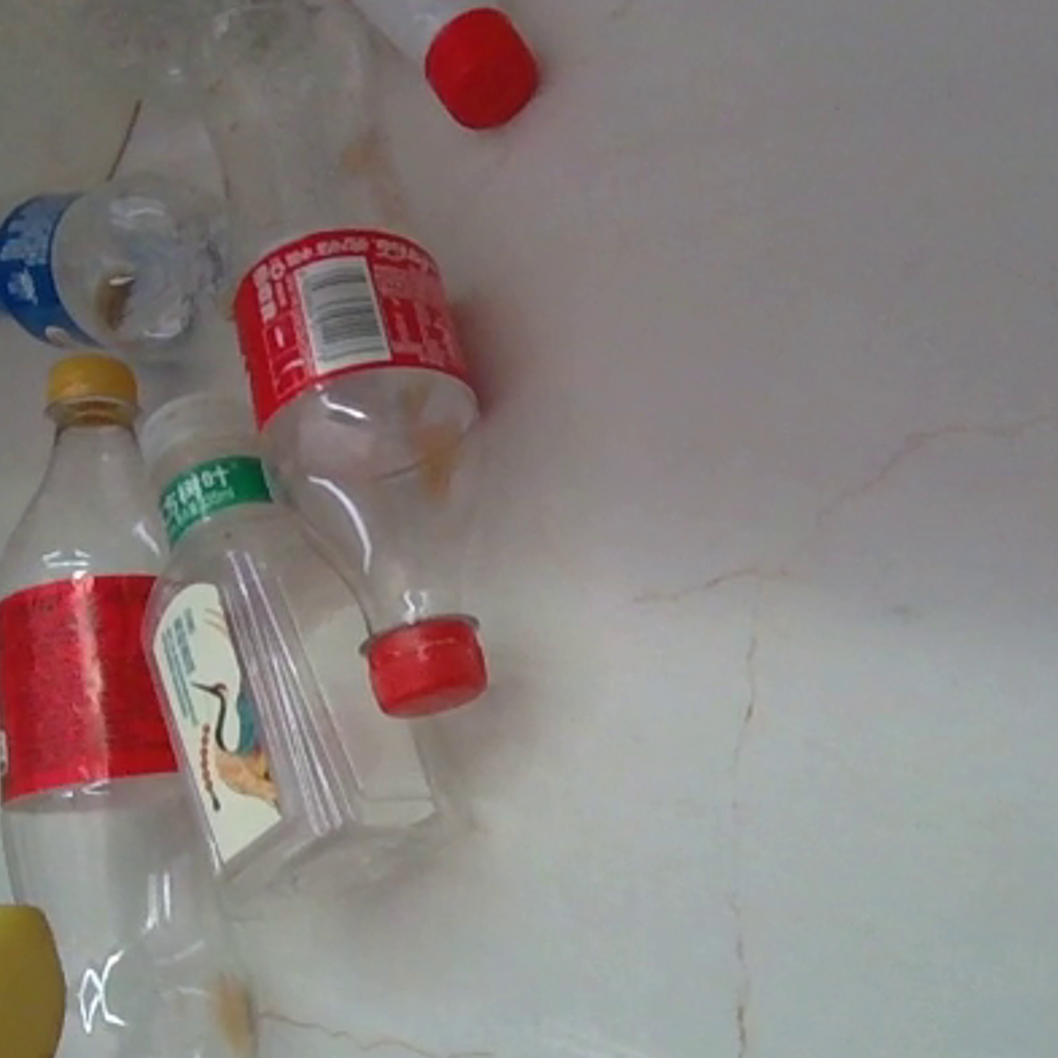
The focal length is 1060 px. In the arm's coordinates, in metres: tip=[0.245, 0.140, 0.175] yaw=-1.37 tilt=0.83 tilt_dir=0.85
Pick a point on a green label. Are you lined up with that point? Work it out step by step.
Green label: pixel (222, 483)
Going straight down, the gripper lands at: (977, 843)
Gap right in the picture ≈ -0.204 m
Gap up in the picture ≈ 0.099 m
Picture right, in the arm's axes = (cos(yaw), sin(yaw)) = (cos(-1.37), sin(-1.37)) = (0.199, -0.980)
Picture up, in the arm's axes = (-sin(yaw), cos(yaw)) = (0.980, 0.199)
Move = gap right * picture right + gap up * picture up = -0.204 * (0.199, -0.980) + 0.099 * (0.980, 0.199) = (0.056, 0.220) m
Target = tip + move = (0.245, 0.140) + (0.056, 0.220) = (0.301, 0.360) m
Distance to move = sqrt(0.056^2 + 0.220^2) = 0.227 m
Lined up (within 0.02 m)? 0.227 >= 0.02, so no
